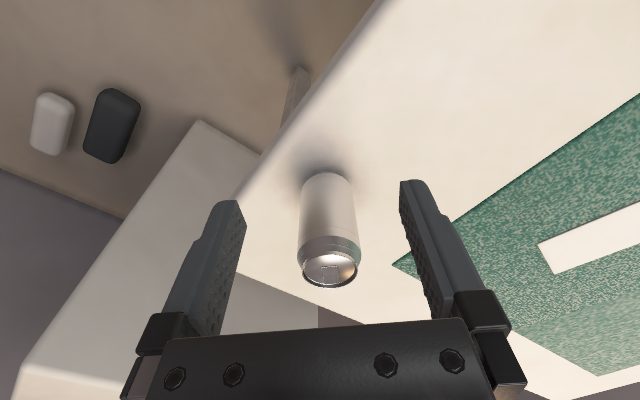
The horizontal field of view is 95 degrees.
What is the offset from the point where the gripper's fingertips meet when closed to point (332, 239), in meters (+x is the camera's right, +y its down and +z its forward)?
(0.011, 0.031, 0.116)

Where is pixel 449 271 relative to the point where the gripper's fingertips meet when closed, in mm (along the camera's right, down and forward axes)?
(38, 19, -45)

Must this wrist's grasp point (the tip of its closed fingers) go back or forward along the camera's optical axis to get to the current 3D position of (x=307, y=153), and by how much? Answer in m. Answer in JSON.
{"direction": "forward", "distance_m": 0.186}

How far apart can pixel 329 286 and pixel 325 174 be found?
116mm

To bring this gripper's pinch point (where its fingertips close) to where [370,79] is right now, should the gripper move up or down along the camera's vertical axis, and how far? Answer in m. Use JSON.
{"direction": "up", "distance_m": 0.111}

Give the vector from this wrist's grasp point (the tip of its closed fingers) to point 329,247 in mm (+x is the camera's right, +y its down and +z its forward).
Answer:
(8, 37, 112)

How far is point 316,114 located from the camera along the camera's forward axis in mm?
289

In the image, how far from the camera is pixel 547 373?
710 mm

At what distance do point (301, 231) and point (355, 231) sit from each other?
4.9 centimetres

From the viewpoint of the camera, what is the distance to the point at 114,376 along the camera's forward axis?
1.592 feet

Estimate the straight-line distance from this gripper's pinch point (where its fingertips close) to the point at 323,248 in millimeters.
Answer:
119

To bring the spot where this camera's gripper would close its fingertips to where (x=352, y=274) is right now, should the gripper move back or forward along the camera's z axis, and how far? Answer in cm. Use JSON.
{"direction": "forward", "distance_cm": 13.1}

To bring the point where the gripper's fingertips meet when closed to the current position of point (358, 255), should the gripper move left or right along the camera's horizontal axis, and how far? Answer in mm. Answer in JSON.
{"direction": "right", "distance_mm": 34}

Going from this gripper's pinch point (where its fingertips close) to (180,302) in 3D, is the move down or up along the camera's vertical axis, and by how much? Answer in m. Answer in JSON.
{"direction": "down", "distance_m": 0.029}

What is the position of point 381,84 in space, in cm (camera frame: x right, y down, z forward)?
(5.6, -10.5, 27.1)

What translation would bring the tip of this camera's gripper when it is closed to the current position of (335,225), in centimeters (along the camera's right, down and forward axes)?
(1.4, 2.0, 12.7)

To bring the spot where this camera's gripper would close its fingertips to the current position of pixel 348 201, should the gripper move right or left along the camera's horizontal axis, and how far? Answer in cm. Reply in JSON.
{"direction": "right", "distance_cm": 2.9}

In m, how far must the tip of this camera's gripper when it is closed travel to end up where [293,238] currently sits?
0.28

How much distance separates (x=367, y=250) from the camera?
16.45 inches
